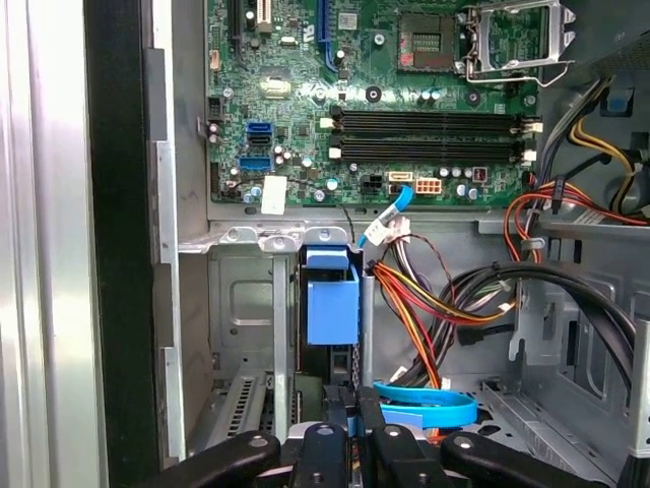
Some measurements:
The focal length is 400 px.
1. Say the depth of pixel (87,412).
About 32.9cm.
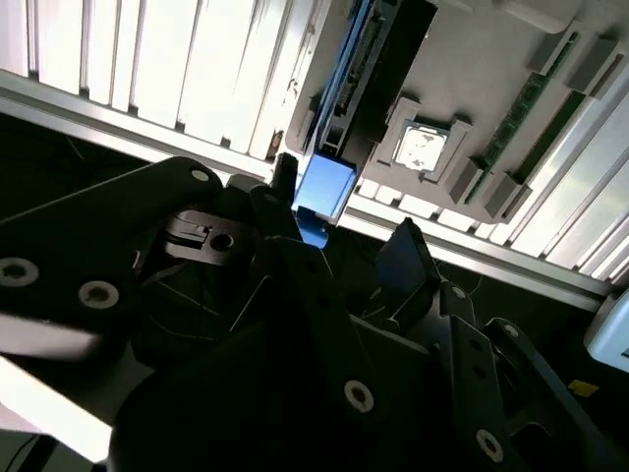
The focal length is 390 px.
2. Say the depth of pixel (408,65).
About 15.1cm.
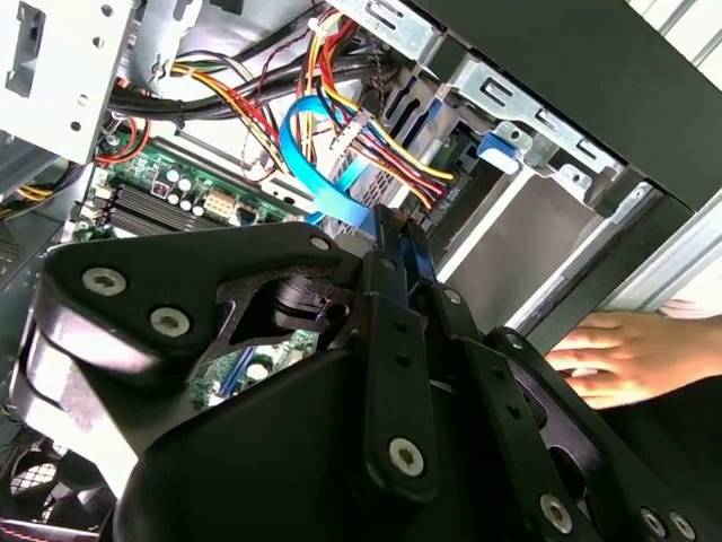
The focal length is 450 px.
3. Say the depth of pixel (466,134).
About 18.6cm.
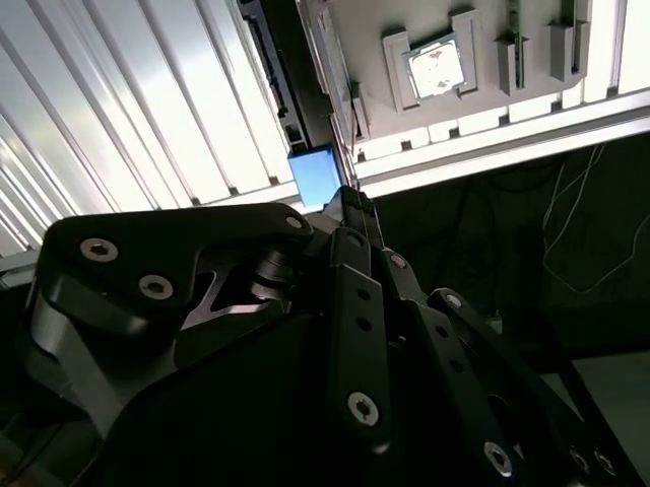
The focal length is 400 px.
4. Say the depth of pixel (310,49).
About 15.8cm.
